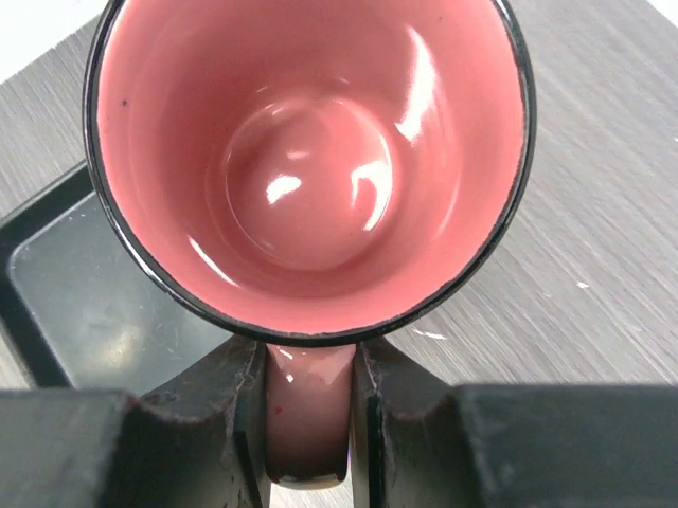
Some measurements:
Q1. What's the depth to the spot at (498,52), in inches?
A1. 3.6

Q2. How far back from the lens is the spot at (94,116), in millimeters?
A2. 86

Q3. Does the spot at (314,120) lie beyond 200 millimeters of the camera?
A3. no

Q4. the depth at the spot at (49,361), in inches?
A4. 14.3

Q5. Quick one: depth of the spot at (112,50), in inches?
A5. 3.4

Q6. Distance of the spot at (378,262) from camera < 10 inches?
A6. yes

